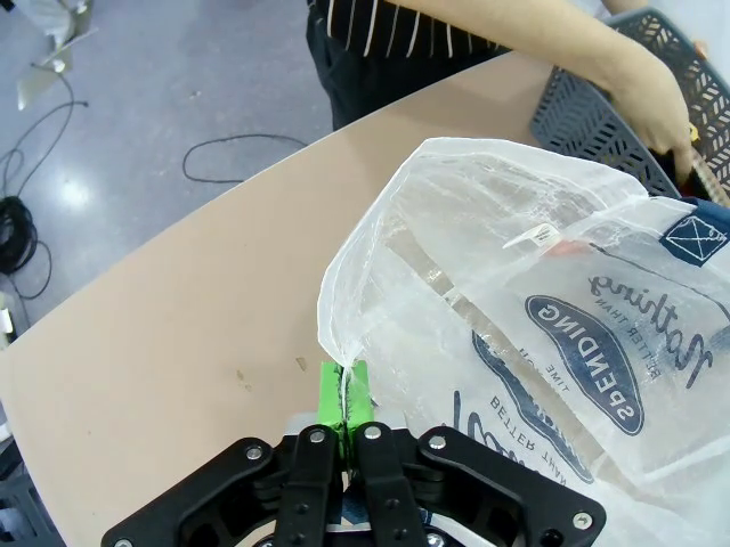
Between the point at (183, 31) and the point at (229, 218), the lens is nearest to the point at (229, 218).
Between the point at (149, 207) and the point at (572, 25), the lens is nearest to the point at (572, 25).
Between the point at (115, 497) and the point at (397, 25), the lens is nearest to the point at (115, 497).
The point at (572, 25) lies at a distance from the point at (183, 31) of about 1944 millimetres.
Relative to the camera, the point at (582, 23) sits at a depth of 266 millimetres.
